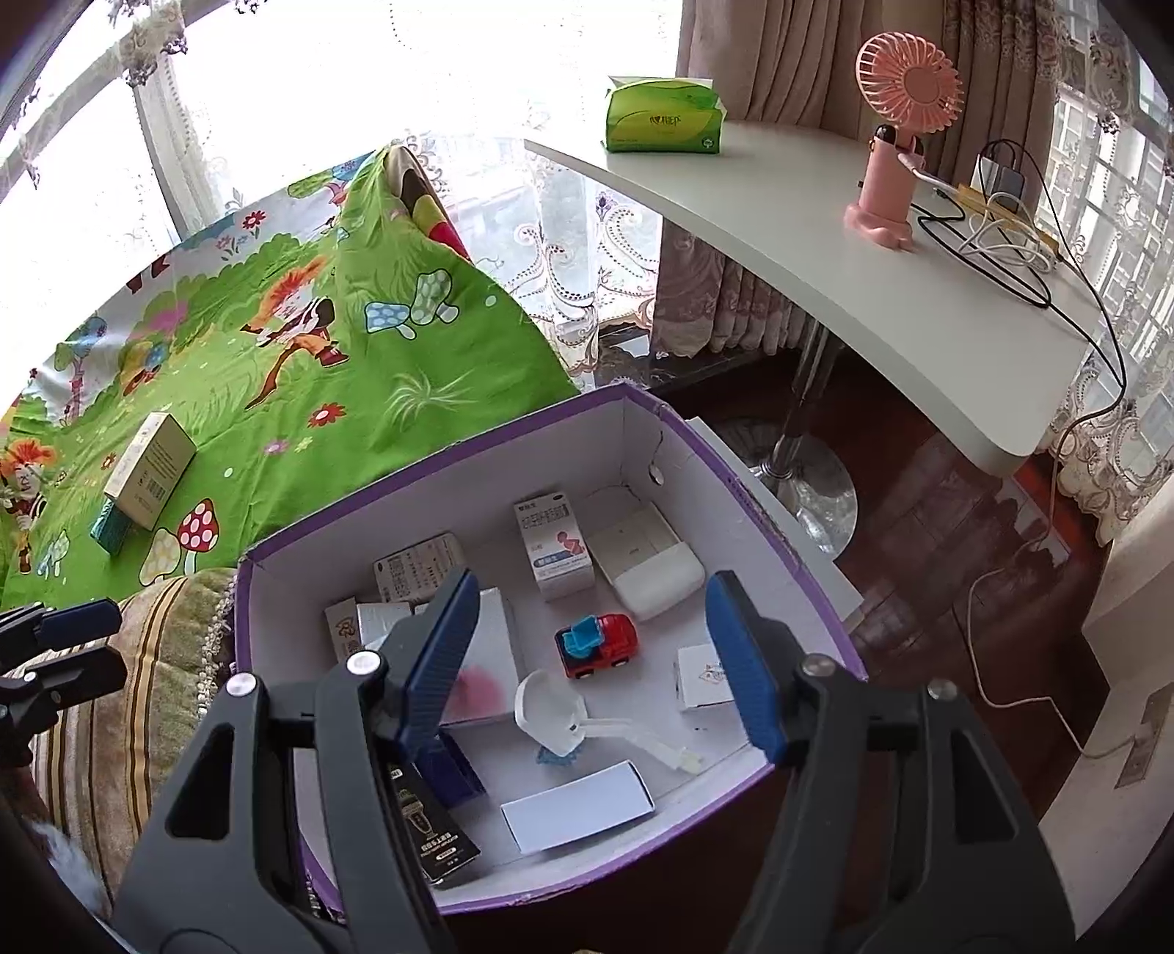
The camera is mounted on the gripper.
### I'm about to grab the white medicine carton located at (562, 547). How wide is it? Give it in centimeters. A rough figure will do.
4 centimeters.

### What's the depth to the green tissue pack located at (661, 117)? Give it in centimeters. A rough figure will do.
39 centimeters.

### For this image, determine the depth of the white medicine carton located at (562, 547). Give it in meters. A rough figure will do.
0.31 meters.

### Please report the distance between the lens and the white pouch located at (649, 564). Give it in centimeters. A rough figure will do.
31 centimeters.

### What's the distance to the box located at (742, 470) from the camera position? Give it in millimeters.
262 millimeters.

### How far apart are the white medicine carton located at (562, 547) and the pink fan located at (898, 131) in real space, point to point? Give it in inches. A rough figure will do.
16 inches.

